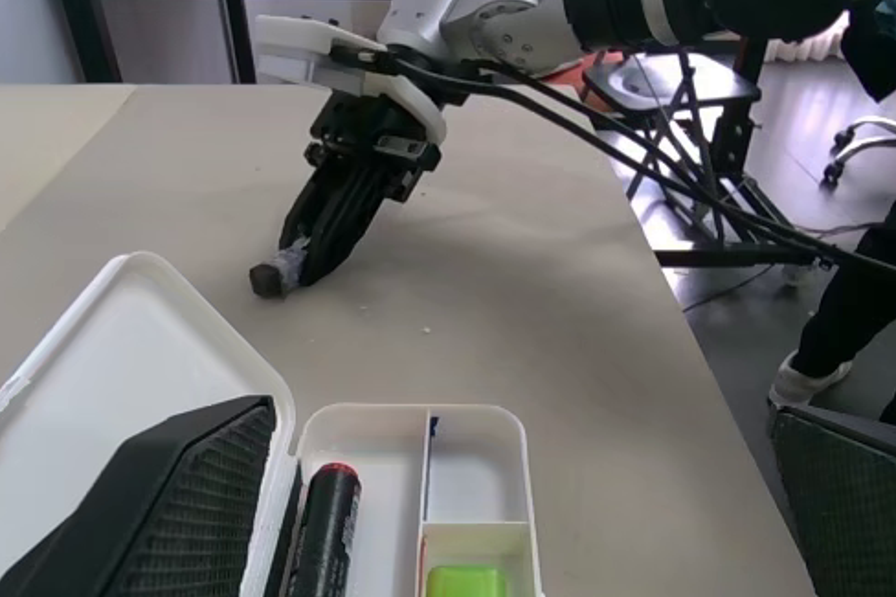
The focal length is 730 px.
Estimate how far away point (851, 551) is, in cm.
8.2
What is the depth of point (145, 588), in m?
0.064
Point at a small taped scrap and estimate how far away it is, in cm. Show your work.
Pixel: (278, 276)
Endpoints: (254, 292), (305, 258)
Size in pixels = √((305 - 254)² + (292 - 258)²) = 61 px
Real size ≈ 2.9 cm
Depth = focal length · real size / size in pixels = 730 · 2.9 / 61 = 34.7 cm
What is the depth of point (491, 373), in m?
0.311
